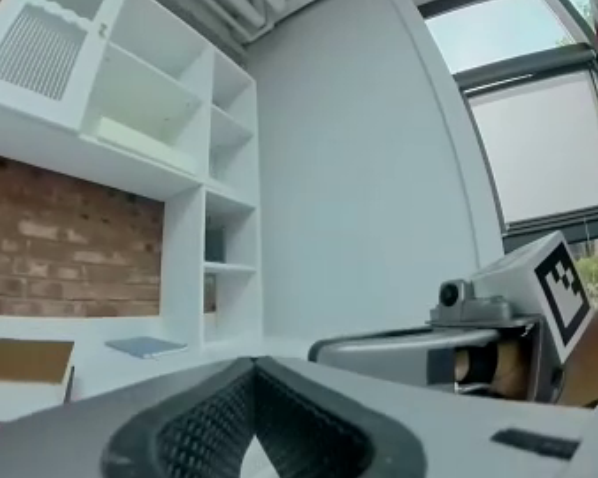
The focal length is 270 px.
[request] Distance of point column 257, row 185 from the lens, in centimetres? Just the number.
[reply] 108.5
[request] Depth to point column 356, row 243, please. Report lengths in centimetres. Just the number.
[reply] 116.7
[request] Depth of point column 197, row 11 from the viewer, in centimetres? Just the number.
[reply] 129.7
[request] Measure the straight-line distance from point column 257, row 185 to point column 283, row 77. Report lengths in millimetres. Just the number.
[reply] 918
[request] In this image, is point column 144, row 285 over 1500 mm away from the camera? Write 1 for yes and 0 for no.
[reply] 0
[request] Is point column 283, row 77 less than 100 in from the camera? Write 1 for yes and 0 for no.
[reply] 1
